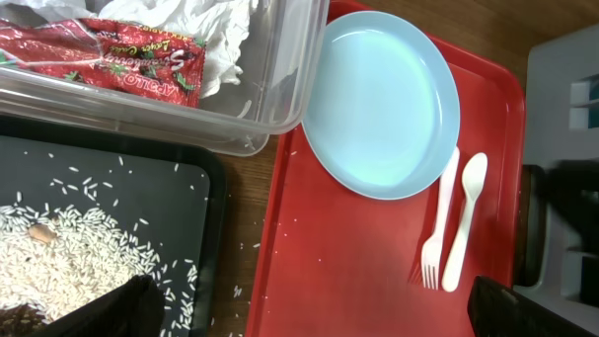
Give me the side offset to the red wrapper, measured from the fingertips. I need it in mm.
That's 121mm left.

In order to align with the small blue bowl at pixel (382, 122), should the arm translate left or right?
That's right.

Is the gripper going to be short of the red wrapper even after moving 100mm in the direction it points?
yes

Looking at this frame, should the TCP go left to align with the spoon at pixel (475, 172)?
no

Compute the depth of the red tray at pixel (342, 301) in camera coordinates. I need it in mm.
Estimated at 306mm.

To get my fingers lined up with the red tray, which way and how far do I move sideways (mm)?
About 26mm right.

Tell me how far into the scene the small blue bowl sits, measured from the camera. I need it in mm.
The small blue bowl sits about 329mm away.

